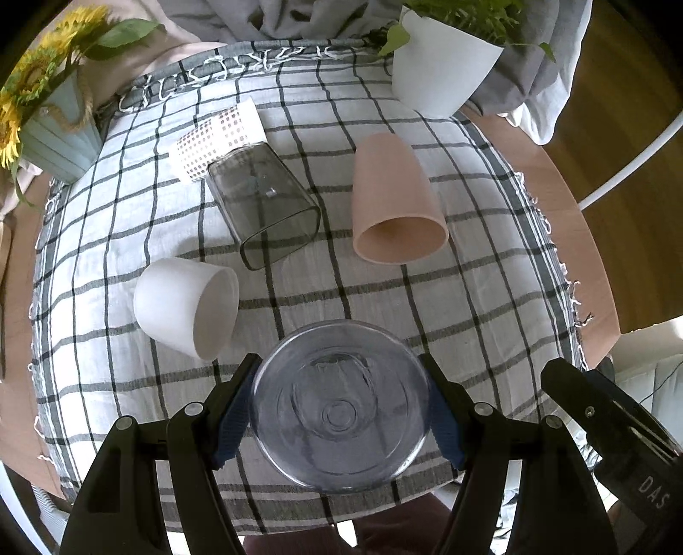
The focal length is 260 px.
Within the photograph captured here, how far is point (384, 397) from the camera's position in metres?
0.09

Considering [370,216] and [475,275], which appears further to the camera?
[475,275]

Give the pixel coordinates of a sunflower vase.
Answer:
(56, 137)

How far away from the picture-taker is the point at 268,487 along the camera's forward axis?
0.17 m

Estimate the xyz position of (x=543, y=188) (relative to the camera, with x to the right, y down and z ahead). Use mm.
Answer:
(336, -166, 309)

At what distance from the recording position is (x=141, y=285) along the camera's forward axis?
0.477 feet

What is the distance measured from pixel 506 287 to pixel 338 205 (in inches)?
7.73

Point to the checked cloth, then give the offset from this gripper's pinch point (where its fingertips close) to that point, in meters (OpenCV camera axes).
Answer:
(427, 308), offset (0.079, -0.019, 0.093)

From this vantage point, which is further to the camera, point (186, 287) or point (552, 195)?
point (552, 195)

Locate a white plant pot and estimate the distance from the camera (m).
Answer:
[440, 77], 0.234 m

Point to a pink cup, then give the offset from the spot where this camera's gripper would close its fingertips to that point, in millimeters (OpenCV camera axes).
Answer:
(395, 201), offset (39, -96, 40)

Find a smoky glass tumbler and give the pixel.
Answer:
(265, 209)

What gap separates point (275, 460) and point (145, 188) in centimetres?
30.8

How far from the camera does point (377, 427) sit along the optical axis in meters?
0.08

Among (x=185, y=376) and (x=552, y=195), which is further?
(x=552, y=195)

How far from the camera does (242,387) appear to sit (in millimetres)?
85

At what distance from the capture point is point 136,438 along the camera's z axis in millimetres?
56

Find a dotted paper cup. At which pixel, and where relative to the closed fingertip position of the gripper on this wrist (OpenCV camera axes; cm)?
(218, 139), offset (-10.8, -17.0, 6.0)

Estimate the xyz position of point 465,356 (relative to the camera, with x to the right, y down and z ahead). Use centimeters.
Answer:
(11.6, 6.0, 21.5)

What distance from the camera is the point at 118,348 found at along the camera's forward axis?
0.18m

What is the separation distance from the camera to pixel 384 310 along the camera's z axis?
0.718 feet

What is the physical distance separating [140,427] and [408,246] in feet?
0.74
